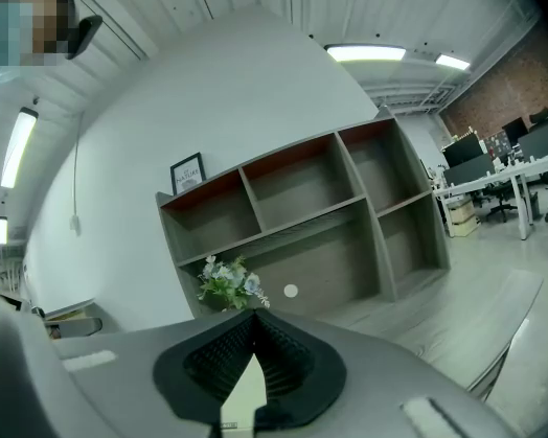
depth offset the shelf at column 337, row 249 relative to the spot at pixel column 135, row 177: -8.8 centimetres
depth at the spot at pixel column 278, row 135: 59.6 centimetres
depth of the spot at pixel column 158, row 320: 55.3 centimetres
